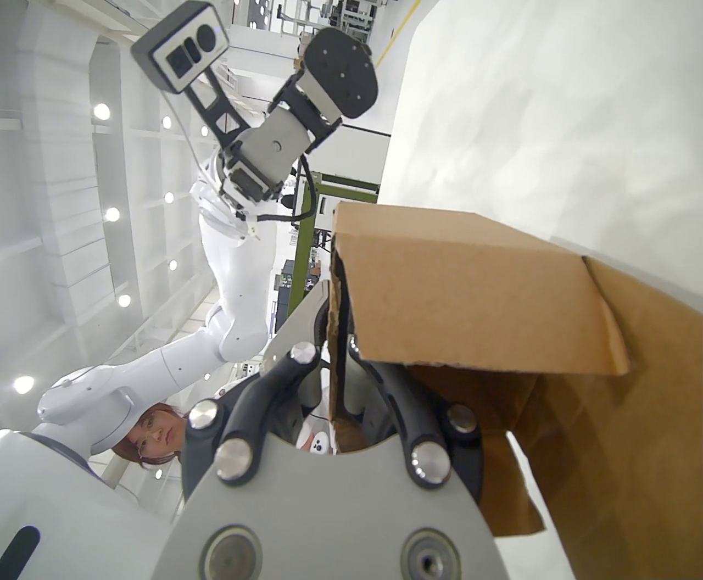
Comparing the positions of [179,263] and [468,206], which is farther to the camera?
[179,263]

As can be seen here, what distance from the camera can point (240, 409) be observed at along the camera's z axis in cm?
6.7

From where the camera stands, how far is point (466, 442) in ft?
0.208

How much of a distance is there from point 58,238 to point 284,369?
17.274 ft

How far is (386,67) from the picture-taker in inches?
108.68

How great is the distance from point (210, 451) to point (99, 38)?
595.3cm

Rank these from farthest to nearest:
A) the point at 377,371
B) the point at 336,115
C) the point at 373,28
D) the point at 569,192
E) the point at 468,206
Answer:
the point at 373,28, the point at 468,206, the point at 336,115, the point at 569,192, the point at 377,371

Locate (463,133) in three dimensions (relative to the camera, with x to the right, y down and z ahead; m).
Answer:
(0.123, -0.146, 0.254)

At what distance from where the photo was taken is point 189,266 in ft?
21.513

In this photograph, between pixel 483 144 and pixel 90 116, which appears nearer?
pixel 483 144

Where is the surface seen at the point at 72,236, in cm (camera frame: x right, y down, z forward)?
(-400.0, -62.2, 367.3)

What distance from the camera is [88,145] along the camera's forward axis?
363.1 cm

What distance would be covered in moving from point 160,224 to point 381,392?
6657 millimetres

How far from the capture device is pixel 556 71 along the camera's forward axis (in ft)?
0.487

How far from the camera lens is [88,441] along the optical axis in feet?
1.240

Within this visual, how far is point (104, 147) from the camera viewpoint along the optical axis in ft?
12.741

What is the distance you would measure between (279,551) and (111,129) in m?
5.840

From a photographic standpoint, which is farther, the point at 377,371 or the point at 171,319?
the point at 171,319

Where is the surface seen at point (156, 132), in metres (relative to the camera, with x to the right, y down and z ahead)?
(-3.547, -2.820, 4.823)

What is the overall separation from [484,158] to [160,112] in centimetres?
658.3

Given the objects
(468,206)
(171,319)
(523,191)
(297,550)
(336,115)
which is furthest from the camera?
(171,319)

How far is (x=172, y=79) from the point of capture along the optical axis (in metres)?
0.186

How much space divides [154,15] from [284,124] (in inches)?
246.32
